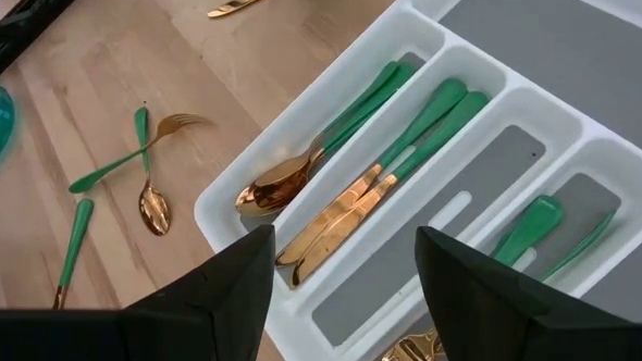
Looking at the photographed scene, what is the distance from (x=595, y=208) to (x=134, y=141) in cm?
46.1

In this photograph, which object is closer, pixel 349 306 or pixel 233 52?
pixel 349 306

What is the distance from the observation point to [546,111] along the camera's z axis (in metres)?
0.252

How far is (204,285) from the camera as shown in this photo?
65mm

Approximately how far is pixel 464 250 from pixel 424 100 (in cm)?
23.9

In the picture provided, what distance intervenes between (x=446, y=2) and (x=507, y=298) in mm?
335

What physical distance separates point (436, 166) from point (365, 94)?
0.104m

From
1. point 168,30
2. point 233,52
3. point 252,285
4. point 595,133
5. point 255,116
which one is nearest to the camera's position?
point 252,285

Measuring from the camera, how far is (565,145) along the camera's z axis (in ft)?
0.836

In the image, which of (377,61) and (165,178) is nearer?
(377,61)

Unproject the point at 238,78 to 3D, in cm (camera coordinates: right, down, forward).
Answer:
(-9.4, -11.6, 39.8)

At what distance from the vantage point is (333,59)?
364mm

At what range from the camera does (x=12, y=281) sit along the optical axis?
423mm

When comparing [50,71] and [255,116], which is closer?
[255,116]

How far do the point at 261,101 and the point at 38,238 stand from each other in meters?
0.333

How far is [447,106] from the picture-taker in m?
0.300

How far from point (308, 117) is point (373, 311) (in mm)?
174

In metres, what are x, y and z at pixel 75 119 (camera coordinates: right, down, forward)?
(-0.336, -0.084, 0.469)

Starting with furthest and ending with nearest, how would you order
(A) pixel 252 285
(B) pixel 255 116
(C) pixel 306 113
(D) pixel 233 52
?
1. (D) pixel 233 52
2. (B) pixel 255 116
3. (C) pixel 306 113
4. (A) pixel 252 285

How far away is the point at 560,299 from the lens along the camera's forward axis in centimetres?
6.5

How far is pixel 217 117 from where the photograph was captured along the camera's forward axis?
392 mm

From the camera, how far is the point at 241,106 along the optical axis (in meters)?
0.386

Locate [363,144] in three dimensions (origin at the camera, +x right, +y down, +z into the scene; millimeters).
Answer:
(36, -31, 297)
